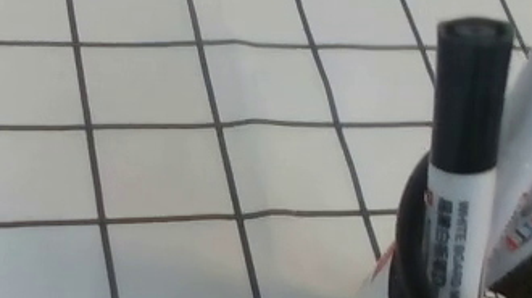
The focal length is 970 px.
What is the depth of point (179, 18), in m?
0.38
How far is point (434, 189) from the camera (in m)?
0.22
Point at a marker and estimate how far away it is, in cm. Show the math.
Location: (474, 47)
Edge pixels: (427, 181), (494, 185)
Size in pixels = √((494 − 427)² + (185 − 181)²) = 67 px
Physical size ≈ 1.4 cm
Depth = focal length × physical size / size in pixels = 970 × 1.4 / 67 = 20.3 cm
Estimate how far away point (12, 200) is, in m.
0.32
